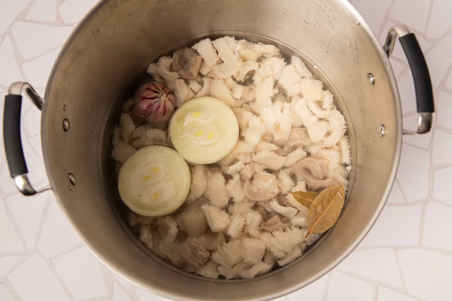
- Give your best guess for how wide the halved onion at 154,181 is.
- 8.0 cm.
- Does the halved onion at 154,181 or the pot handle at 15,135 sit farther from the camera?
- The halved onion.
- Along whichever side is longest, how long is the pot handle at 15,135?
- 9.8 cm.
